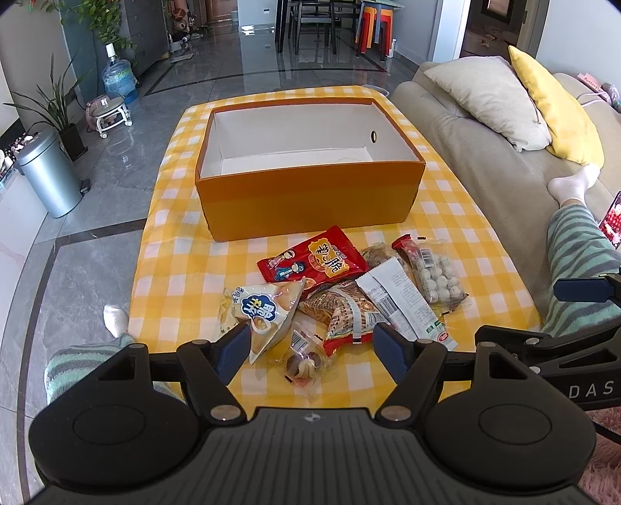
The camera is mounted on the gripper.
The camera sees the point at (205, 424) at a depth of 5.7 cm.
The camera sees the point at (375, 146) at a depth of 48.9 cm.
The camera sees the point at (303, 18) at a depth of 204.6 cm.
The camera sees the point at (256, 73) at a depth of 194.1 cm.
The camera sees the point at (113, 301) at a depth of 75.8 cm.
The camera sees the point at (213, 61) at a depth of 226.0 cm.
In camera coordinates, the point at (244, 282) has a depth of 35.9 cm.
